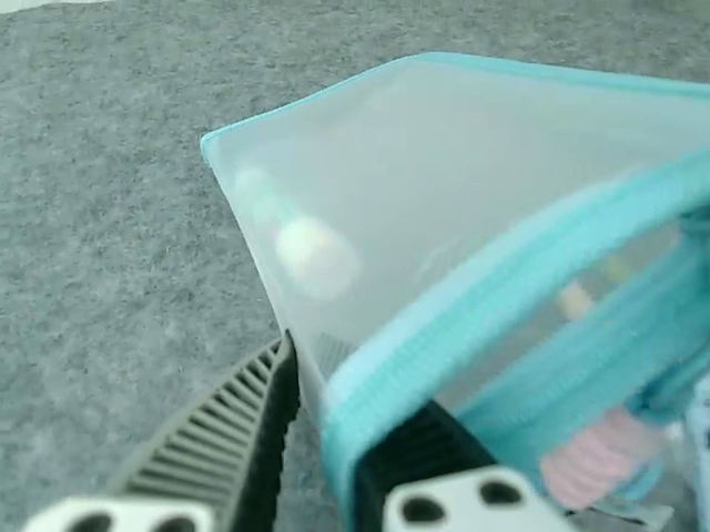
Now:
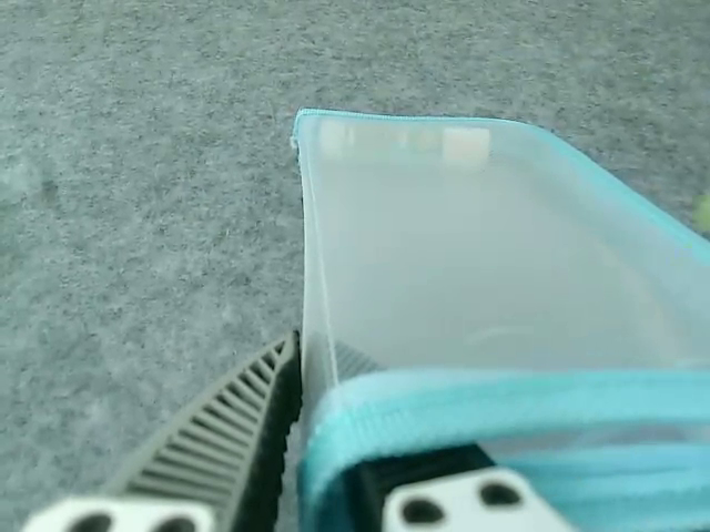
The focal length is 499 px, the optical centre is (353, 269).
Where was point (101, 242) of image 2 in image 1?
[37, 270]
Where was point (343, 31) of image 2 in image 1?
[275, 39]
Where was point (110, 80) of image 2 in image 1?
[38, 105]
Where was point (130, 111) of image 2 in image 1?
[61, 135]
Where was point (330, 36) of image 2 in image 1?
[262, 44]
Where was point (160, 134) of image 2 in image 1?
[94, 156]
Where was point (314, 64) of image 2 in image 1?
[247, 74]
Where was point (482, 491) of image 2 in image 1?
on the gripper
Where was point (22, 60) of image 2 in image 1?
out of view
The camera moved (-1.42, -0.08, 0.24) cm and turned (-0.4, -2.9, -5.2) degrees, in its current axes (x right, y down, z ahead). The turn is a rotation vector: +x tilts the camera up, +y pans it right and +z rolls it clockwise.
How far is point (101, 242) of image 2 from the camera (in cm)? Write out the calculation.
In image 1: (37, 270)
Lens distortion: small
With the camera's turn undone = (37, 270) rotated by (0.4, 2.9, 5.2) degrees = (73, 240)
Parallax in x = 73 - 101 = -28 px
Pixels from centre = 73 - 353 = -280 px
Depth = (focal length × move right - pixels from centre × move ahead) / parallax = (499 × (-1.42) - (-280) × 0.24) / (-28) = (-708.58 - (-67.2)) / (-28) = -641.38 / (-28) = 22.9 cm
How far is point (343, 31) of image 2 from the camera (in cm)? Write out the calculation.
In image 1: (275, 39)
Lens distortion: small
With the camera's turn undone = (275, 39) rotated by (0.4, 2.9, 5.2) degrees = (322, 31)
Parallax in x = 322 - 343 = -21 px
Pixels from centre = 322 - 353 = -31 px
Depth = (focal length × move right - pixels from centre × move ahead) / parallax = (499 × (-1.42) - (-31) × 0.24) / (-21) = (-708.58 - (-7.44)) / (-21) = -701.14 / (-21) = 33.4 cm
